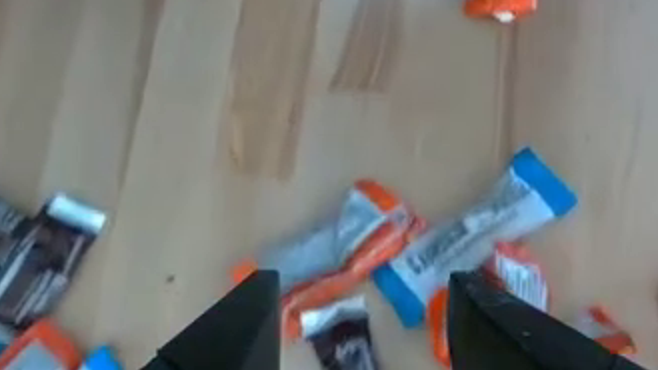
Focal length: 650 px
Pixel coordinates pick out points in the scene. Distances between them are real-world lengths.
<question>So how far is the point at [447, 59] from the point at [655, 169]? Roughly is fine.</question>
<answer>approximately 11cm</answer>
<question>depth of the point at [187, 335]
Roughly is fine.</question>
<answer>approximately 8cm</answer>
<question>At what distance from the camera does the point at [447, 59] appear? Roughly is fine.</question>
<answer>approximately 32cm</answer>
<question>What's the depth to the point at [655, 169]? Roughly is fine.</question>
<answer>approximately 30cm</answer>
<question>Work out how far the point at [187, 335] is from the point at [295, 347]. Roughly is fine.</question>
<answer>approximately 22cm</answer>
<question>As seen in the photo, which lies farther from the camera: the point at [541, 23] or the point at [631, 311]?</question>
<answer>the point at [541, 23]</answer>
